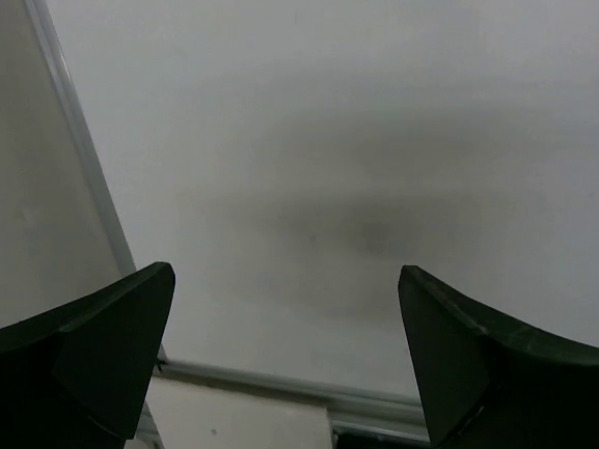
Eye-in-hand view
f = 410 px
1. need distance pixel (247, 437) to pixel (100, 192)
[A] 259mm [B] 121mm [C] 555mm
[A]
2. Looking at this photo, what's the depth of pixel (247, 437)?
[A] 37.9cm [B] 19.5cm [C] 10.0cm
[A]
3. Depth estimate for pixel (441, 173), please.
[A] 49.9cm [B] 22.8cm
[B]
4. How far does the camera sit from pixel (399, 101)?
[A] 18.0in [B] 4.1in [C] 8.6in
[C]
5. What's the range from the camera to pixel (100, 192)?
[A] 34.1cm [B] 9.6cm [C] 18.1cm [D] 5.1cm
[A]
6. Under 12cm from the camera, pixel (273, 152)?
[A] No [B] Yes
[A]
